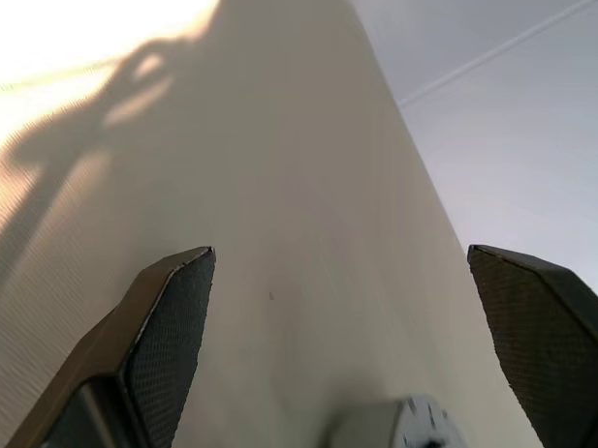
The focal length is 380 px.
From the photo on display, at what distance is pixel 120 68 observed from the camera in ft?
0.539

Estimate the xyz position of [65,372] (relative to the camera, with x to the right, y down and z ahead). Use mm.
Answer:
(-36, 23, 59)

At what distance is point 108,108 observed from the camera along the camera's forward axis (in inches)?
5.85

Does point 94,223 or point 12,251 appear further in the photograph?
point 94,223

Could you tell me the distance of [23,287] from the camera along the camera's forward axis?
98mm

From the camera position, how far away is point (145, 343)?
63mm

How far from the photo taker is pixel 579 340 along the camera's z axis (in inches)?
2.43

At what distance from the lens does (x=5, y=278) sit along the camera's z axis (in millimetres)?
96

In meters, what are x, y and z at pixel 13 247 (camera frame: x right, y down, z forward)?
(-0.075, 0.006, 0.101)

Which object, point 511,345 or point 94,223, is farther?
point 94,223

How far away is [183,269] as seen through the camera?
80mm

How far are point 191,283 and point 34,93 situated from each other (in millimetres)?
94

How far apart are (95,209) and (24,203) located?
0.82 inches

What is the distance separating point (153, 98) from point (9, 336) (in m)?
0.119

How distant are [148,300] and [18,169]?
0.076 m

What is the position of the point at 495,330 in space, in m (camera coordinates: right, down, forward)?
(0.046, 0.025, 0.089)

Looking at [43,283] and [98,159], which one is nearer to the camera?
[43,283]

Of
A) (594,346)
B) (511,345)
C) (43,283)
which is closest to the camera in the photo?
(594,346)

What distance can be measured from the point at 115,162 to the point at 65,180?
23 millimetres

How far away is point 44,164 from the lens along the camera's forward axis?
4.65 inches

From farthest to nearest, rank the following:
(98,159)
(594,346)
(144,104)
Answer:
1. (144,104)
2. (98,159)
3. (594,346)

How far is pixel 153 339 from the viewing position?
0.065m
